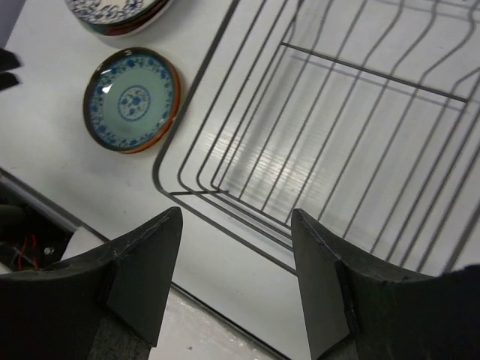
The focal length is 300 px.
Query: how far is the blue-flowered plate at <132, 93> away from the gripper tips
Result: 13 inches
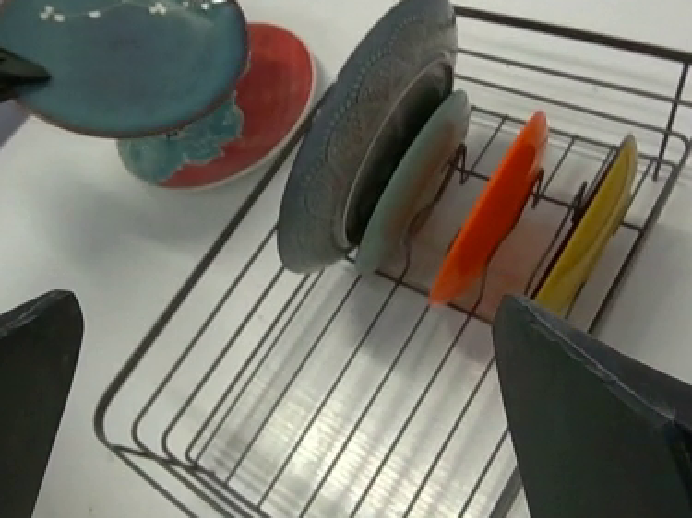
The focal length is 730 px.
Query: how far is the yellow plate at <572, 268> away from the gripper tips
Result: 12 inches
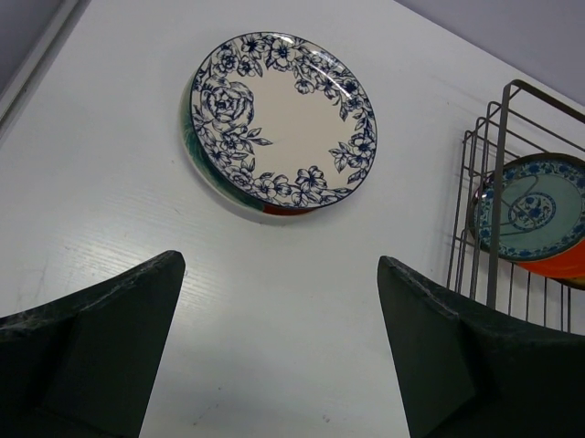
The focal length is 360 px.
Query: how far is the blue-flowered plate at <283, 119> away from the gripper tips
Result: 11 inches
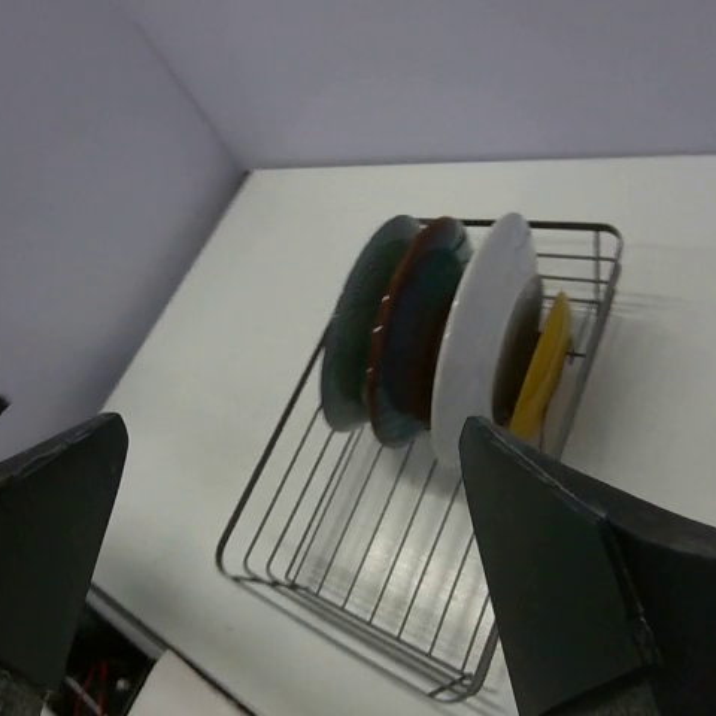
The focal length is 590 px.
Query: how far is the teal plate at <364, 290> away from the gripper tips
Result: 13 inches
